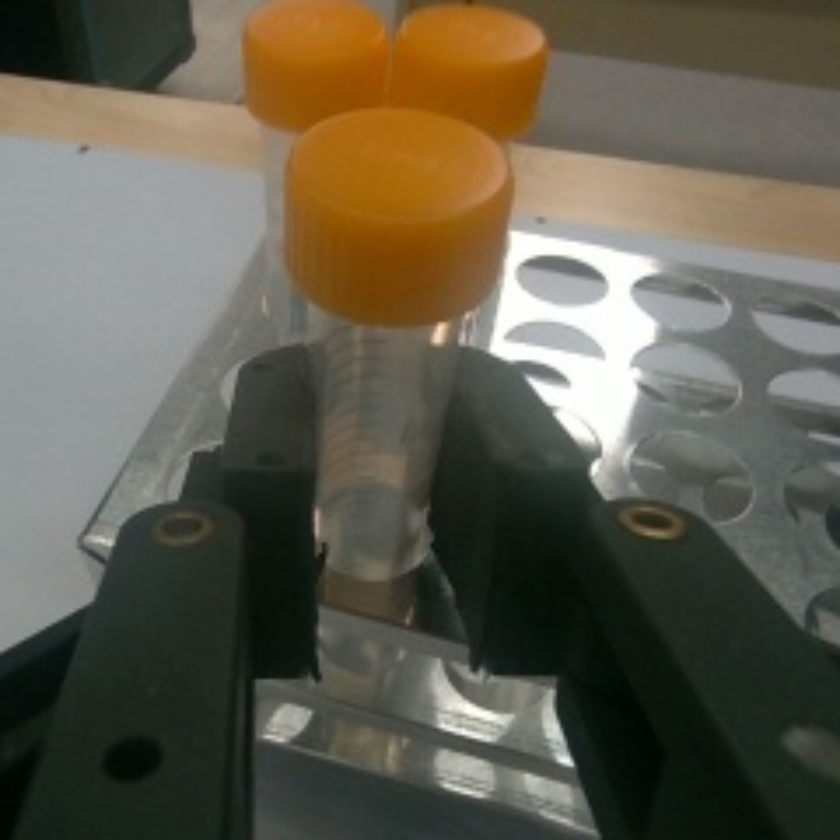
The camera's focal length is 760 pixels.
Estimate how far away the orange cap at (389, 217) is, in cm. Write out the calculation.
Physical span ≈ 1.7 cm
Edges: (288, 217), (505, 217)
Span in pixels = 505 - 288 = 217 px
Depth = focal length * physical span / span in pixels = 760 * 1.7 / 217 = 6.0 cm
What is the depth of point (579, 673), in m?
0.08
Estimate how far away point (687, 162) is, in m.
1.74
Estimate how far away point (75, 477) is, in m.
0.21
